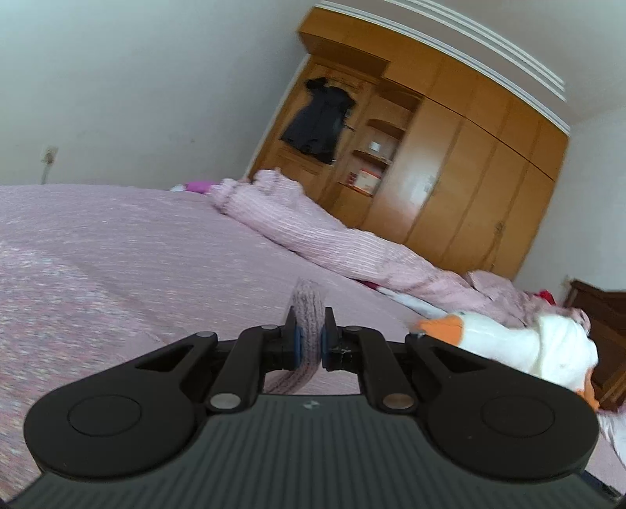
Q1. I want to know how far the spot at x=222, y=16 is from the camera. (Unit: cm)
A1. 156.2 cm

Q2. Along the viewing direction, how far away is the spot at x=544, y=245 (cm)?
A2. 208.7 cm

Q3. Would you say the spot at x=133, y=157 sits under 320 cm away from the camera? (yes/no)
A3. yes

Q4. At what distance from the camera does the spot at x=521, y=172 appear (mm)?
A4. 2243 mm

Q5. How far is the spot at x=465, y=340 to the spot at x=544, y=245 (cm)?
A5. 231.7 cm

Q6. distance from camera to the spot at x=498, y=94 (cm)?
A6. 216.8 cm

